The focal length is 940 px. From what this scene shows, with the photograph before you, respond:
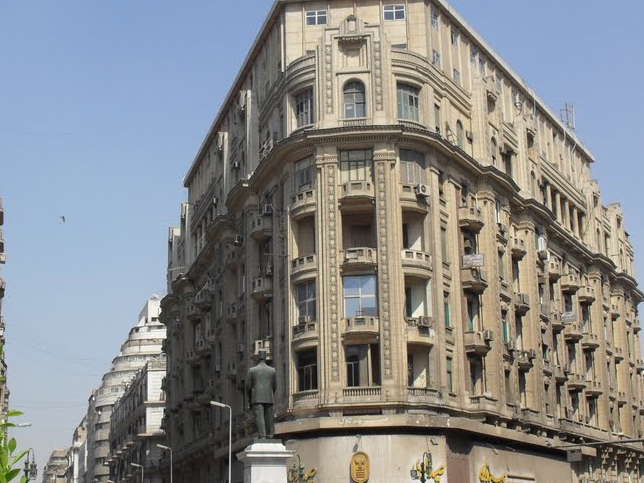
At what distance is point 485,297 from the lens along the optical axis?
5298cm

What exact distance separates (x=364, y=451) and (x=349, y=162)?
573 inches

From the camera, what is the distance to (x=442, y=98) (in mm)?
52095

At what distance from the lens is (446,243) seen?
1978 inches

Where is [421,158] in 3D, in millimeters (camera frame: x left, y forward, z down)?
(-5200, 49293, -4326)

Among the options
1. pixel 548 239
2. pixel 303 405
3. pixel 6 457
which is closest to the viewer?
pixel 6 457

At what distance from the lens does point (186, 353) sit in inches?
2956

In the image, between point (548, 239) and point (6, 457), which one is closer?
point (6, 457)

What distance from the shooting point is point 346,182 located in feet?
157

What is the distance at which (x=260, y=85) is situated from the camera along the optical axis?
5820cm

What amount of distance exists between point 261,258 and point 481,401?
1479 cm

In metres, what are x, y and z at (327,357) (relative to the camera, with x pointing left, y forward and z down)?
(-0.27, 45.65, 5.63)

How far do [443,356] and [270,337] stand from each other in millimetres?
9712

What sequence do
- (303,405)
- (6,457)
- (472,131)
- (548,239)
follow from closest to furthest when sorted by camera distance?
(6,457), (303,405), (472,131), (548,239)

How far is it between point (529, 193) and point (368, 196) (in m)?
19.3

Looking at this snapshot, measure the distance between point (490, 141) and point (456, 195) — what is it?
286 inches

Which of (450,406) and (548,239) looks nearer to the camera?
(450,406)

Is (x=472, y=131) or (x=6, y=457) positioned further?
(x=472, y=131)

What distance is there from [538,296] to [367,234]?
59.8 ft

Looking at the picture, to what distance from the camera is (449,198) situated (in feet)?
168

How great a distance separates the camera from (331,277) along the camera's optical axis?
46.4m

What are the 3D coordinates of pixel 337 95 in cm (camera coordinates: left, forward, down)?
(-81, 4900, -752)

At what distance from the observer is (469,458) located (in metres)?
48.1
